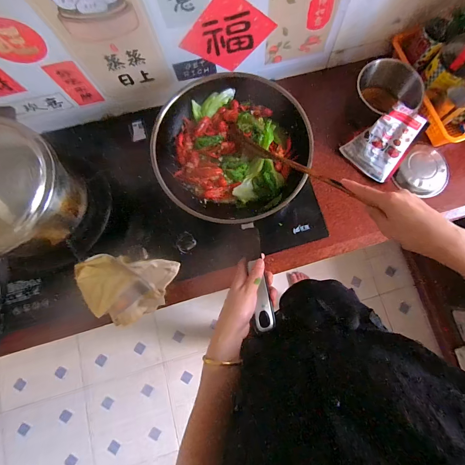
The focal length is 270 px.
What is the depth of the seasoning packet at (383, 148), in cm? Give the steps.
Endpoints: (404, 105), (360, 172)
Actual span: about 18.9 cm
Apparent span = sqrt((404 - 360)^2 + (172 - 105)^2) = 80 px
Depth = focal length * actual span / apparent span = 270 * 18.9 / 80 = 63.8 cm
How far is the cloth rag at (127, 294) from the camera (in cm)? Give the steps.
Endpoints: (74, 271), (178, 271)
Actual span: about 22.0 cm
Apparent span = 178 - 74 = 104 px
Depth = focal length * actual span / apparent span = 270 * 22.0 / 104 = 57.1 cm
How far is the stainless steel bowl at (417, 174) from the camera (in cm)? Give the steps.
Endpoints: (438, 151), (411, 193)
Actual span: about 12.5 cm
Apparent span = sqrt((438 - 411)^2 + (193 - 151)^2) = 50 px
Depth = focal length * actual span / apparent span = 270 * 12.5 / 50 = 67.5 cm
